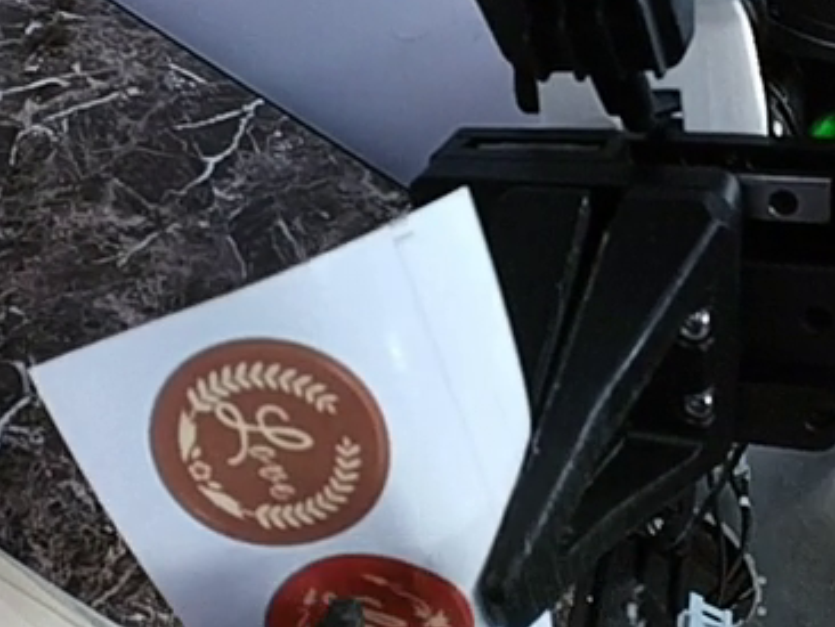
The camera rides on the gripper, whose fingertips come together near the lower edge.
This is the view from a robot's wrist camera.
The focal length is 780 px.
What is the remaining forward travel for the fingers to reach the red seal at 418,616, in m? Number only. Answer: 0.008
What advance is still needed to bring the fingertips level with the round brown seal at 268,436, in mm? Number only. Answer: 14
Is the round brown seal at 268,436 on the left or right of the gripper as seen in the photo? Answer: left
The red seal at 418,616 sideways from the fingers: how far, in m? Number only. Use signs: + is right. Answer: -0.011
